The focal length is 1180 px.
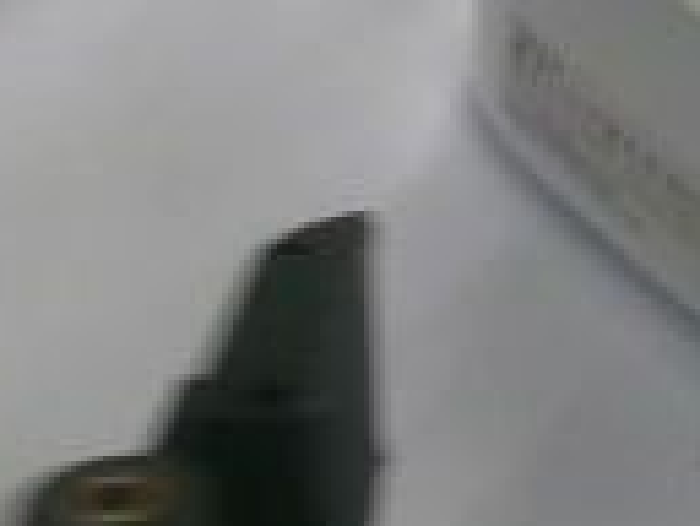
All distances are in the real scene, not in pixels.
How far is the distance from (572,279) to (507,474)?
3.2 centimetres

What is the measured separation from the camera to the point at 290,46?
18.8 centimetres

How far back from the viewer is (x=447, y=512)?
5.76 inches

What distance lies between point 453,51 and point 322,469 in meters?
0.116

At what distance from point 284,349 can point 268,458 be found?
0.011m

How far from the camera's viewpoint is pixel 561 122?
152 mm

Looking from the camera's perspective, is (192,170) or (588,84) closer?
(588,84)

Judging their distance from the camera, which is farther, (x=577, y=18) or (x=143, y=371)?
(x=143, y=371)

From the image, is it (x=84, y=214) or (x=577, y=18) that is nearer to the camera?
(x=577, y=18)

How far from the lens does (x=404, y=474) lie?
14.9cm

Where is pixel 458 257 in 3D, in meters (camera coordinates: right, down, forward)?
(0.016, -0.001, 0.167)

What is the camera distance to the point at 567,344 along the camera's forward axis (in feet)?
0.522

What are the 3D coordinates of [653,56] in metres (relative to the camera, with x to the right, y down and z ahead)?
(0.034, -0.023, 0.130)

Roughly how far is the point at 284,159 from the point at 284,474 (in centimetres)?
9.8

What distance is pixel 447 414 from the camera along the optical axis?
0.154 meters

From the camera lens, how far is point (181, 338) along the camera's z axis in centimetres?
16.0

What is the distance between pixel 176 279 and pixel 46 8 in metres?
0.054

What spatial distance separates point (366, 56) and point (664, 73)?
0.217 feet

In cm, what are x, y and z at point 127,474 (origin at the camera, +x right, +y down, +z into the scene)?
(-1.5, 1.4, 8.1)

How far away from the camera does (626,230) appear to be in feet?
0.513

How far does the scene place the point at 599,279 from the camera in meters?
0.165
